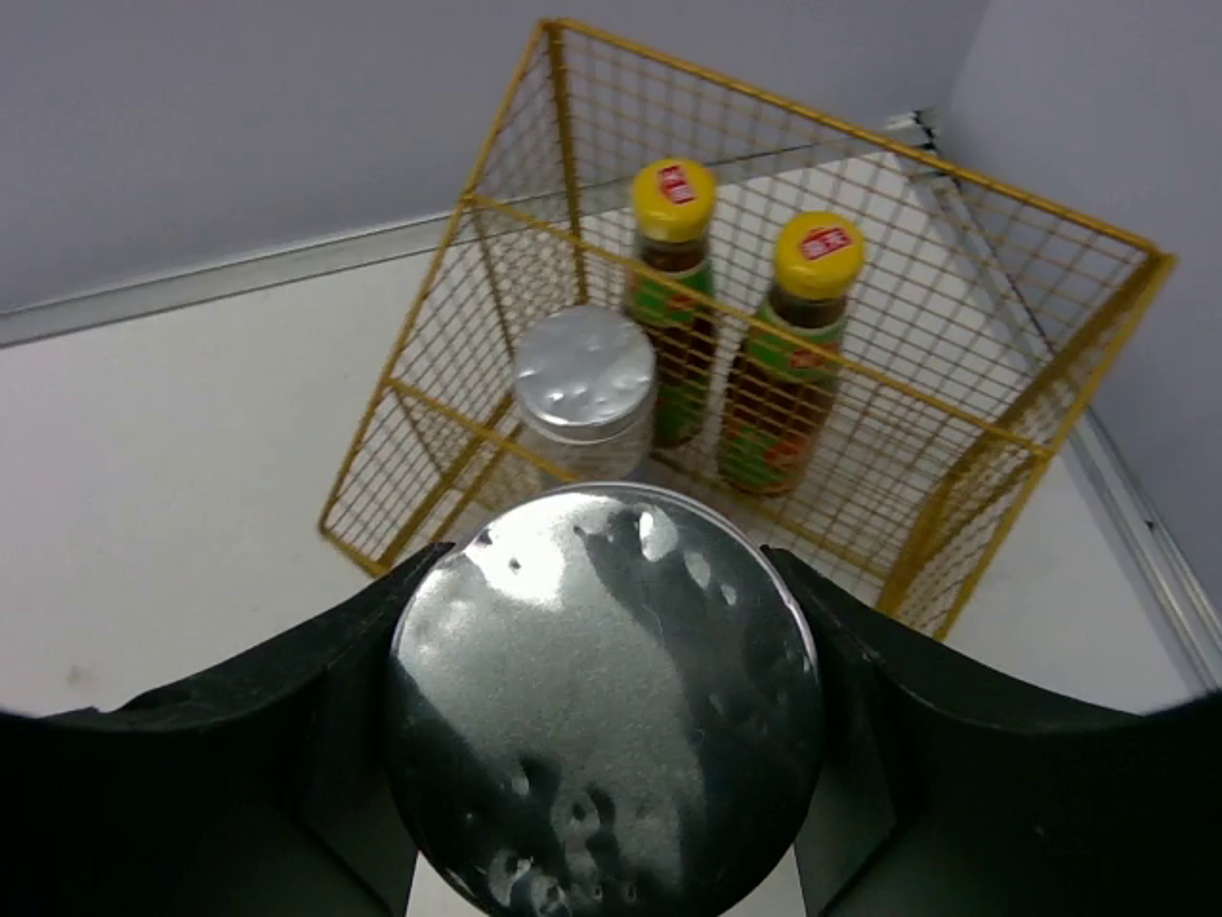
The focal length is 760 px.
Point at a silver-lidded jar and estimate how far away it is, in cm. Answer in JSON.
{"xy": [583, 367], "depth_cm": 29.8}
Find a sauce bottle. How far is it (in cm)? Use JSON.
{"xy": [783, 386], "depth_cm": 31.8}
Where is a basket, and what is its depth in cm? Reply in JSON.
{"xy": [999, 300], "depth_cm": 53.8}
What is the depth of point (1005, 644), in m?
0.423
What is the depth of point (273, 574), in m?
0.460
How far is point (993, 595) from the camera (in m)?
0.436
